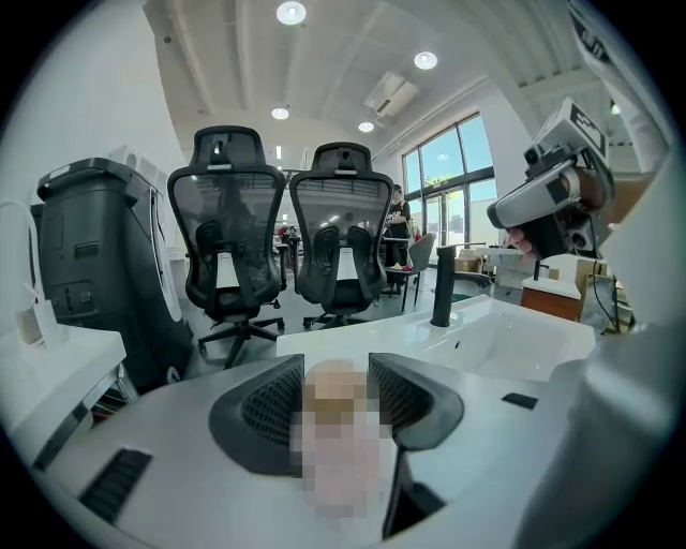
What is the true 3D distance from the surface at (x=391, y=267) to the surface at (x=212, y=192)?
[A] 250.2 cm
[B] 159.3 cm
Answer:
[B]
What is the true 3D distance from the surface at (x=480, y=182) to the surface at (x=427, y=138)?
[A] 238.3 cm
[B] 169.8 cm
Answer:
[A]
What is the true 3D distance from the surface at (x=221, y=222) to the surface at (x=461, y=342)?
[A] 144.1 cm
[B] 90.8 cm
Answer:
[B]
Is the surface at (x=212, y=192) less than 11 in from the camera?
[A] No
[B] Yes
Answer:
[A]
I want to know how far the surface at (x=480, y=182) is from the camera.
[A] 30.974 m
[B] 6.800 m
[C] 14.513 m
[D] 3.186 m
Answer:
[D]
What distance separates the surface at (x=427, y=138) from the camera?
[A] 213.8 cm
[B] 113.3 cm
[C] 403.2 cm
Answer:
[C]
